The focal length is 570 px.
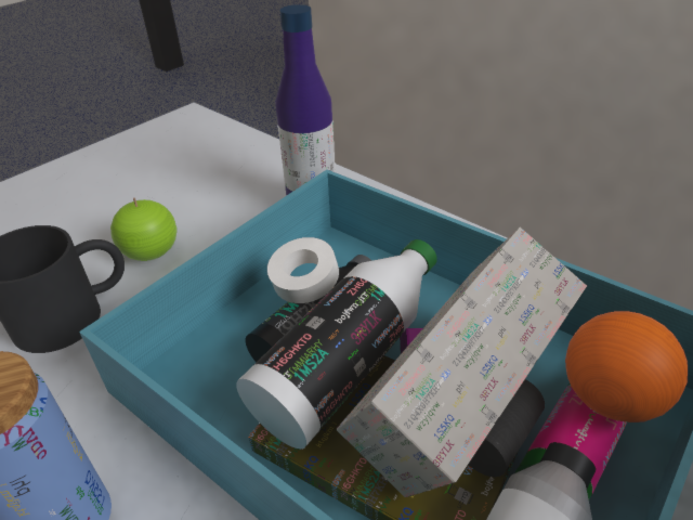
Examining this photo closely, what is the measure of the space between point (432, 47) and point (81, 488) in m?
0.808

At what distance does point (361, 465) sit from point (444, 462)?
0.333 feet

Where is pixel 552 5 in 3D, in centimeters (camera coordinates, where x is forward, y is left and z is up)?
(77.0, -27.6, 34.0)

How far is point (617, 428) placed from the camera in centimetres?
40.6

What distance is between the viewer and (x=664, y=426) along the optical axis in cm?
44.7

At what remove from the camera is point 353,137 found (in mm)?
1163

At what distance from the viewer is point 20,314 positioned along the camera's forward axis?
499 millimetres

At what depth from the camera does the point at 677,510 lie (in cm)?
39.8

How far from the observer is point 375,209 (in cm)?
60.1

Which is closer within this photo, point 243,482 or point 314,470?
point 243,482

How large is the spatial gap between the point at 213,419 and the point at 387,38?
29.40 inches

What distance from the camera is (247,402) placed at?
422 millimetres

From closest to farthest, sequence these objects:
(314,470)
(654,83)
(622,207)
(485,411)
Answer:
(485,411), (314,470), (654,83), (622,207)

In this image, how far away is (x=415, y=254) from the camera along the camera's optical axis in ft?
1.626

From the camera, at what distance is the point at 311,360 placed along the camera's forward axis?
398 mm

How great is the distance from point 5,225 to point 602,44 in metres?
0.785

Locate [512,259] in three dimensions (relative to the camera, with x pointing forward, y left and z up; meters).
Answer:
(0.408, -0.118, 0.000)

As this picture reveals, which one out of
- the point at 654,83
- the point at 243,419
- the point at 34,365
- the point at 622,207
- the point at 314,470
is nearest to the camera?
the point at 314,470

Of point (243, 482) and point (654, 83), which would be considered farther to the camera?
point (654, 83)

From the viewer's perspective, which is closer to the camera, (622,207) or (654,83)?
(654,83)

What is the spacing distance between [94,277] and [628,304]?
519 millimetres

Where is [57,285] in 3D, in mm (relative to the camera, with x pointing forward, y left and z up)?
(502, 252, -22)

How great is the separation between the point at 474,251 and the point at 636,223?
1.408 ft
